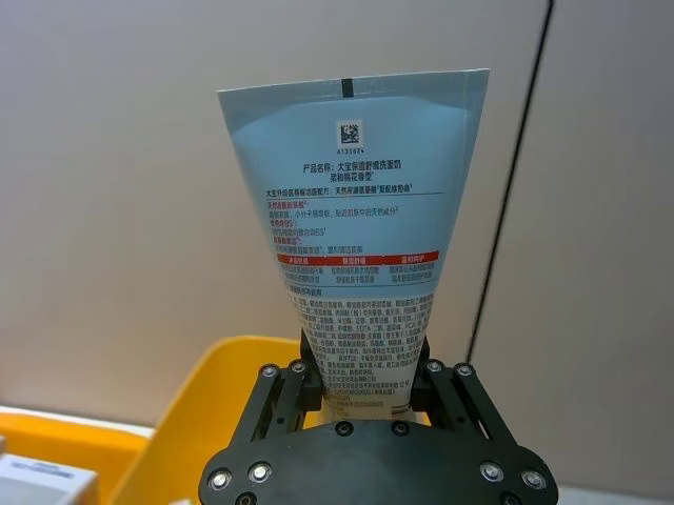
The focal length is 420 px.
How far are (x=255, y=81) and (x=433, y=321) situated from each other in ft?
0.76

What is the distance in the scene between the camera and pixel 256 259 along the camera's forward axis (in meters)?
0.34

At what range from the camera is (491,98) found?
28.1 cm

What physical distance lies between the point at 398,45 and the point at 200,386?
0.28 meters

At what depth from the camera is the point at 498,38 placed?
26.8 cm

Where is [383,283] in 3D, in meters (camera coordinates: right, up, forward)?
(0.013, -0.009, 0.118)

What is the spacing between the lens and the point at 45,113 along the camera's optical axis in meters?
0.31

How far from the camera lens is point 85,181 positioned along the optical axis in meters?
0.33

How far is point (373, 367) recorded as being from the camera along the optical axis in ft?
0.46

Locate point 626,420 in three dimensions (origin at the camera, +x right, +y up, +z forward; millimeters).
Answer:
(250, -147, 357)

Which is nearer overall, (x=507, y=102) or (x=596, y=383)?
(x=507, y=102)

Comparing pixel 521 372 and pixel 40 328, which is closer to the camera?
pixel 521 372

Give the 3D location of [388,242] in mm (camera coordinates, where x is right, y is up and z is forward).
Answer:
(13, 3, 110)

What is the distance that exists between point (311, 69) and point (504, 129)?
141 millimetres

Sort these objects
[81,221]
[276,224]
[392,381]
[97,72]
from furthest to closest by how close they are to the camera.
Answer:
[81,221], [97,72], [392,381], [276,224]

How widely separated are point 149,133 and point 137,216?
6.9 centimetres

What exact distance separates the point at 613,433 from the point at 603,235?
19.0 centimetres

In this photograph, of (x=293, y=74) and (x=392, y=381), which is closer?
(x=392, y=381)

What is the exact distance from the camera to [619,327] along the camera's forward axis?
0.33 meters

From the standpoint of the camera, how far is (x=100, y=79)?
0.30m

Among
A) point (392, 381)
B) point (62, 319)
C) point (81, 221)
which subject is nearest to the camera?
point (392, 381)

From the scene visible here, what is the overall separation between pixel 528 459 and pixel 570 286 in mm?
248

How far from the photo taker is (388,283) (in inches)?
4.65
